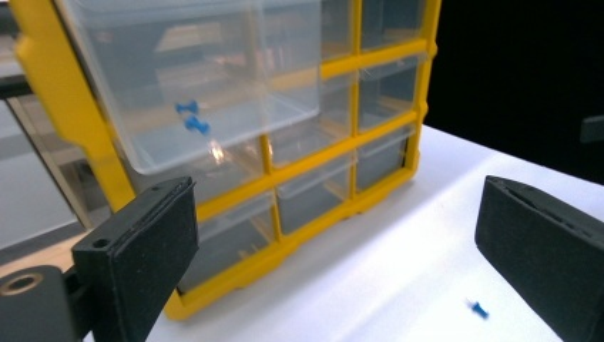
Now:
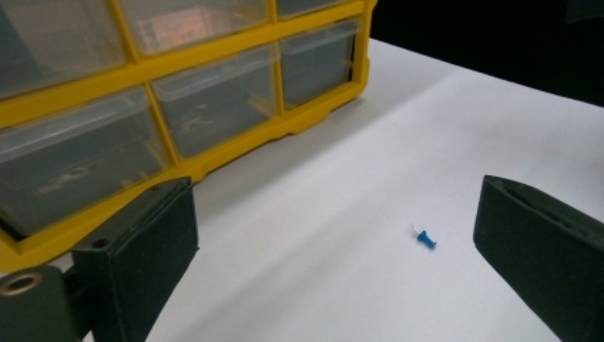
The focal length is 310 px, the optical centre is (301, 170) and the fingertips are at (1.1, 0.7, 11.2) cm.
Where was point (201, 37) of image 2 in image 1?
[309, 153]
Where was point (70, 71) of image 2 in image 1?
[231, 186]
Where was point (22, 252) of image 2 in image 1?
[185, 306]
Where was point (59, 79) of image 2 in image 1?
[224, 190]
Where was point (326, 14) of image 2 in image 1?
[390, 125]
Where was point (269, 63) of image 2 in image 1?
[349, 165]
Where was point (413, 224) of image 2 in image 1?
[467, 296]
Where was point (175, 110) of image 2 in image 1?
[286, 203]
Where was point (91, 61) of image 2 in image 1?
[244, 177]
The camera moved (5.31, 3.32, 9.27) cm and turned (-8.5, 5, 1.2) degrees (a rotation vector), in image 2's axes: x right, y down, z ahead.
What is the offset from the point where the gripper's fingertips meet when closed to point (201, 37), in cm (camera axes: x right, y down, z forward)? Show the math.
Same point in image 1: (309, 153)
Lens distortion: small
Without the rotation = (309, 153) rotated by (8.5, -5, -1.2) degrees = (281, 106)
Disparity in x = 281 - 201 = 80 px
Pixels from centre = 281 - 301 = -20 px
Depth = (focal length * move right - pixels from centre * move ahead) / disparity = (310 * 5.31 - (-20) * 9.27) / 80 = (1646.1 - (-185.4)) / 80 = 1831.5 / 80 = 22.9 cm
Right of the camera = (x - centre x) * depth / focal length = (201 - 301) * 22.9 / 310 = -7.4 cm
Down from the camera = (y - centre y) * depth / focal length = (37 - 170) * 22.9 / 310 = -9.8 cm
From the fingertips = (right, down, depth) - fingertips = (-7.4, -9.8, 22.9) - (1.1, 0.7, 11.2) = (-8.5, -10.5, 11.7) cm
Between the fingers? no
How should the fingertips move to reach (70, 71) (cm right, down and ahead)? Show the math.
Same point in image 1: (231, 186)
Lens distortion: small
Without the rotation = (231, 186) rotated by (8.5, -5, -1.2) degrees = (201, 142)
Disparity in x = 201 - 70 = 131 px
Pixels from centre = 201 - 301 = -100 px
Depth = (focal length * move right - pixels from centre * move ahead) / disparity = (310 * 5.31 - (-100) * 9.27) / 131 = (1646.1 - (-927)) / 131 = 2573.1 / 131 = 19.6 cm
Right of the camera ~ -14.8 cm
Down from the camera ~ -6.3 cm
From the fingertips = (right, down, depth) - fingertips = (-14.8, -6.3, 19.6) - (1.1, 0.7, 11.2) = (-15.9, -7.0, 8.4) cm
Between the fingers? no
